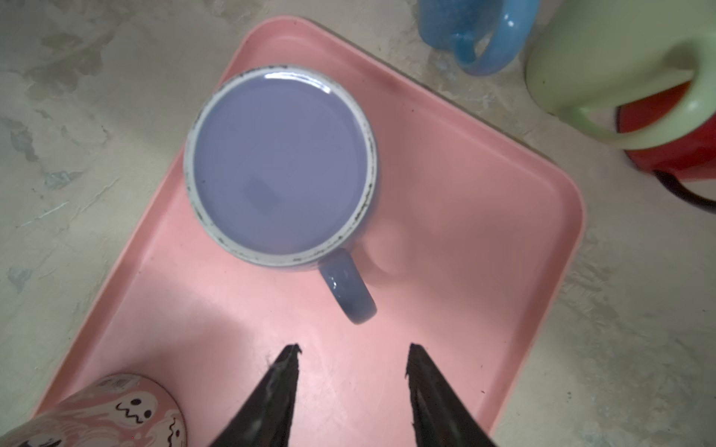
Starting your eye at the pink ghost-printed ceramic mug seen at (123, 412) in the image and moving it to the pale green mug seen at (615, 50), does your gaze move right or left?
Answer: right
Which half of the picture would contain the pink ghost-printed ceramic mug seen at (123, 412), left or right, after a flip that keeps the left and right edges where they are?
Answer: left
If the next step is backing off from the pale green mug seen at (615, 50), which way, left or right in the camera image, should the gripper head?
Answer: left
